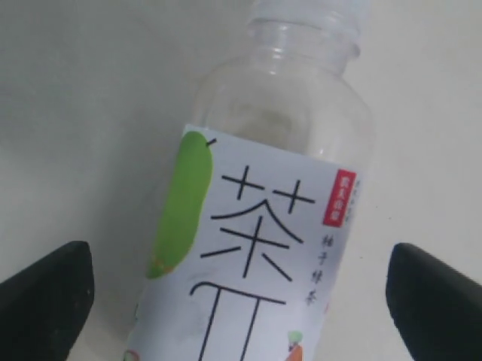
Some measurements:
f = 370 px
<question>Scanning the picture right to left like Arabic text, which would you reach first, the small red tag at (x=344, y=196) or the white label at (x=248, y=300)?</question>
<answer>the small red tag</answer>
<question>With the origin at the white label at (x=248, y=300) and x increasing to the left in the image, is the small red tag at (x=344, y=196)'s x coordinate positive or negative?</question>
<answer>negative</answer>
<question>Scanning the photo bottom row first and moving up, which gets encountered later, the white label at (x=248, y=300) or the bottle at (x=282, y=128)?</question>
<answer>the bottle</answer>
